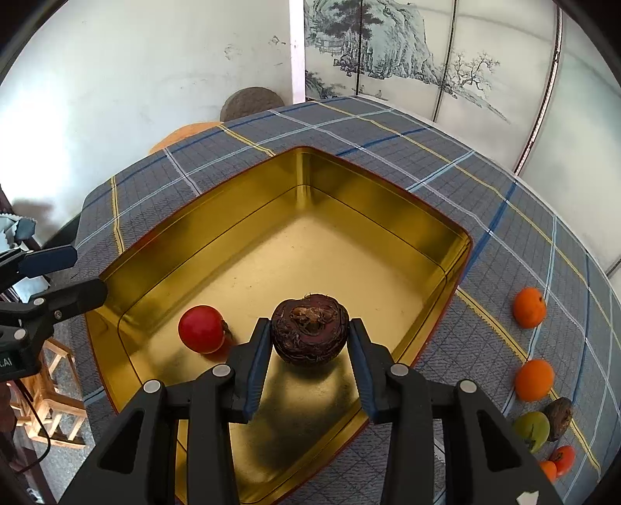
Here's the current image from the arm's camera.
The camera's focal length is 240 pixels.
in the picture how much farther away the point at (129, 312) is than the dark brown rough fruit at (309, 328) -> 52 millimeters.
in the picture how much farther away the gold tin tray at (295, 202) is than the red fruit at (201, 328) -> 100 millimeters.
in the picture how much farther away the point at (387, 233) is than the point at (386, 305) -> 38 millimeters.
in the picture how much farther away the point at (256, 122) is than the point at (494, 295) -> 204 millimeters.
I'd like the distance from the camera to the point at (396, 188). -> 169 millimeters.
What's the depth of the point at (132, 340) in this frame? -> 144 millimeters.
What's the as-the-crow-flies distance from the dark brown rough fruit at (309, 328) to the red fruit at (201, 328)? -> 69 millimeters.
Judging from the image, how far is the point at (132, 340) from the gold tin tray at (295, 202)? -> 193 millimeters.
